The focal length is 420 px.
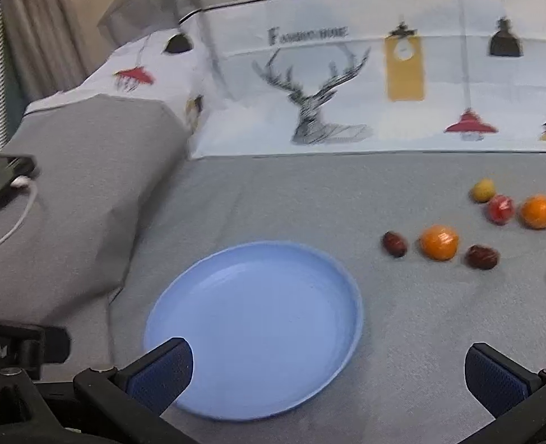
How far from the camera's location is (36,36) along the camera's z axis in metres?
0.834

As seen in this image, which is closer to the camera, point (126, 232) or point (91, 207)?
point (91, 207)

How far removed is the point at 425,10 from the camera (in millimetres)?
570

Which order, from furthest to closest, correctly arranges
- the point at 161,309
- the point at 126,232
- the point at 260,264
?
the point at 126,232
the point at 260,264
the point at 161,309

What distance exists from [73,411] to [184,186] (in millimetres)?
536

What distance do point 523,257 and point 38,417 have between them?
0.425 meters

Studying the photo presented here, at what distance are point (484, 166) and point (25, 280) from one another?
0.545 metres

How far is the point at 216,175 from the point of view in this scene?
60.8 cm

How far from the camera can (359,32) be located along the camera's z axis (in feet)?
2.031

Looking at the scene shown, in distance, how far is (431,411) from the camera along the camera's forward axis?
276 mm

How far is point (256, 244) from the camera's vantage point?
1.426 feet

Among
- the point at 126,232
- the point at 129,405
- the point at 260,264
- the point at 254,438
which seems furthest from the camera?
the point at 126,232

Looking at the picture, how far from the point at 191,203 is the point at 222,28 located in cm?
32.5

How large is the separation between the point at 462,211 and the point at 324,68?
34.9 cm

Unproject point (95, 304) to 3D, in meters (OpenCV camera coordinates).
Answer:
(-0.194, 0.085, 0.419)

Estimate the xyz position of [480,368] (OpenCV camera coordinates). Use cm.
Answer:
(6.1, 4.3, 10.8)

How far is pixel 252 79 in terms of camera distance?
697mm

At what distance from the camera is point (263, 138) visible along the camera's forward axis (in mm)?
665

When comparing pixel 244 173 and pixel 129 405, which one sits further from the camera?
pixel 244 173

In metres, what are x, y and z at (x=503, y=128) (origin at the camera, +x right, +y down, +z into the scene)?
(0.338, -0.146, 0.549)

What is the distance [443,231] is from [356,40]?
385 millimetres

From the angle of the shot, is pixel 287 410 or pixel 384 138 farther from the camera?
pixel 384 138

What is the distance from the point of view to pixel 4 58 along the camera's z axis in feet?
2.268
